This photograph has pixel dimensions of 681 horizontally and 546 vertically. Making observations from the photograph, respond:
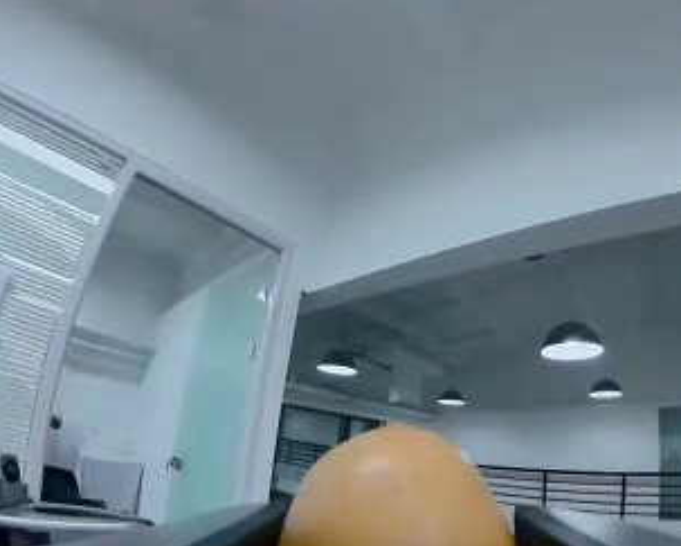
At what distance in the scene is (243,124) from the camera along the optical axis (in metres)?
2.12

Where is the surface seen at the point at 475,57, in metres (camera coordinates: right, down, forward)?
(0.810, -1.442, 1.995)

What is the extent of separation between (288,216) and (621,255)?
3778 millimetres

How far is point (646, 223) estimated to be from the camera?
94.7 centimetres

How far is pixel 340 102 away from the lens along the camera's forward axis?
8.754 ft

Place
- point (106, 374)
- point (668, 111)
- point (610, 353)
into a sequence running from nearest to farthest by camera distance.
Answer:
point (668, 111)
point (106, 374)
point (610, 353)

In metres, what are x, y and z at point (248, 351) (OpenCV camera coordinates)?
(-0.525, 0.427, 1.869)

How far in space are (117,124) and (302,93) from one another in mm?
1367

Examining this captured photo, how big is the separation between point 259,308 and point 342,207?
0.84 m

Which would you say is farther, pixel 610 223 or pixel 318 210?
pixel 318 210

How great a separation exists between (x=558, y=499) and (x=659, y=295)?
4258 millimetres

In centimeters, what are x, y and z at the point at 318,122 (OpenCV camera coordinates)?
(-18.4, -112.7, 254.9)

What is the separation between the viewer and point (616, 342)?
489.5 cm

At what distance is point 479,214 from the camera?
1.39 metres

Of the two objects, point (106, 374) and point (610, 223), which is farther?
point (106, 374)

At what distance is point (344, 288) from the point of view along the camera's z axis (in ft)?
6.33

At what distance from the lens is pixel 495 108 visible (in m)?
1.65

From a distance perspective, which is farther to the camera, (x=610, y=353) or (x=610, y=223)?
(x=610, y=353)

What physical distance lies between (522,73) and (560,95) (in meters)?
0.36

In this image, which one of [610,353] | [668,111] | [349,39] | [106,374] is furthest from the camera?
[610,353]

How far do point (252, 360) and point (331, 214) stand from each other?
108.5 cm

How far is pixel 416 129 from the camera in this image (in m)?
2.06

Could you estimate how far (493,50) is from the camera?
74.63 inches
